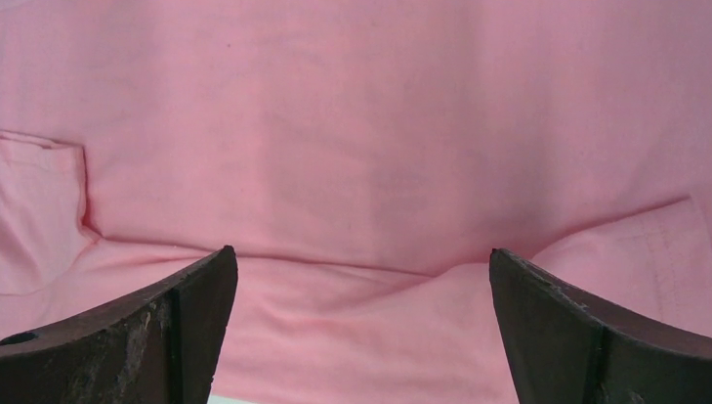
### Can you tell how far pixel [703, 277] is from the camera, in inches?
6.9

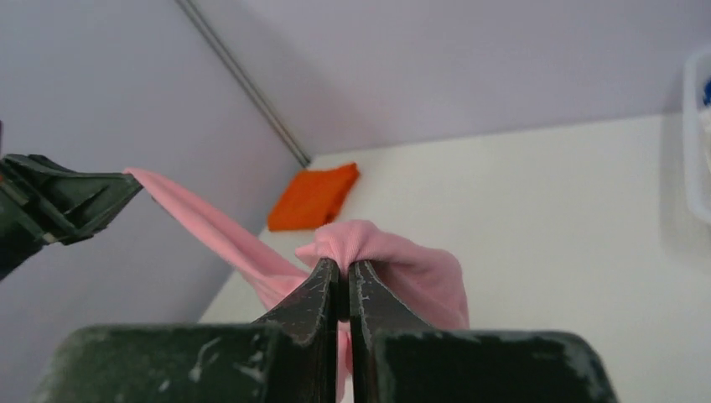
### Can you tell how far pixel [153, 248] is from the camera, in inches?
33.4

